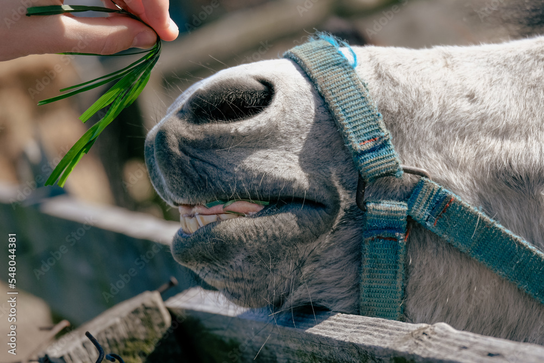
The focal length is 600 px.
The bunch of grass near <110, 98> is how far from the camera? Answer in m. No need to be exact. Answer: 0.39 m
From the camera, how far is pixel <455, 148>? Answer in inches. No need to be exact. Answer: 15 in
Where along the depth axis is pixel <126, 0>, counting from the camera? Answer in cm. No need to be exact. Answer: 34 cm
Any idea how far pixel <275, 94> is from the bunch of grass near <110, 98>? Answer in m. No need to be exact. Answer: 0.11 m
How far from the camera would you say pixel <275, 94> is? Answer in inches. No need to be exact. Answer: 15 in
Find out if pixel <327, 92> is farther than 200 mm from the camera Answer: Yes
